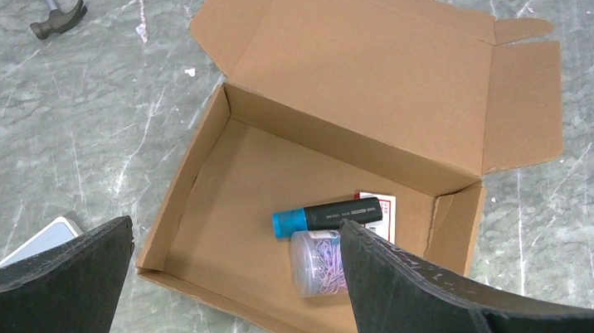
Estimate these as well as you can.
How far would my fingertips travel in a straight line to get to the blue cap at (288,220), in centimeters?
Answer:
~20.3 centimeters
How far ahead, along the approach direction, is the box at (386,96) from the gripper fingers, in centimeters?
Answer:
~20.9 centimeters
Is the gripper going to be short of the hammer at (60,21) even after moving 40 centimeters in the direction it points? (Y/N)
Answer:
N
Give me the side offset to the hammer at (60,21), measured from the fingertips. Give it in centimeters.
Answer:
left by 21.0 centimeters
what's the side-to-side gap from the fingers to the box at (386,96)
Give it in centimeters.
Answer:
right by 13.9 centimeters
